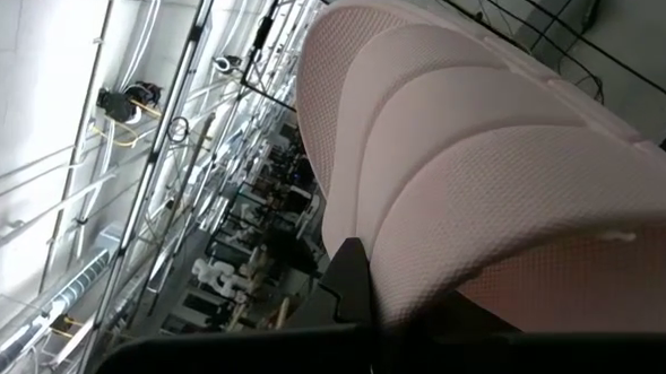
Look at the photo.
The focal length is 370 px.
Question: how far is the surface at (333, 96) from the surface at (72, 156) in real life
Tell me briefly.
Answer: Around 425 cm, point to point.

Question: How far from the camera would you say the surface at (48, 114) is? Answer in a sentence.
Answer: That's 305 cm.

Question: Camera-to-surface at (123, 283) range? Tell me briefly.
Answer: Maybe 462 cm.

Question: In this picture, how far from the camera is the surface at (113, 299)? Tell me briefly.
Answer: About 454 cm from the camera.

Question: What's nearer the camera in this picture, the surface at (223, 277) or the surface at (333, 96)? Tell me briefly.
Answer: Closer: the surface at (333, 96)

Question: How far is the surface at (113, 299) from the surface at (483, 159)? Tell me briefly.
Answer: About 544 cm, straight-line.

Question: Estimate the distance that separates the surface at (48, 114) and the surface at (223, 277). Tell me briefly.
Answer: About 203 cm, straight-line.

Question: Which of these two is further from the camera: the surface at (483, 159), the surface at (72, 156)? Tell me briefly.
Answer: Looks like the surface at (72, 156).

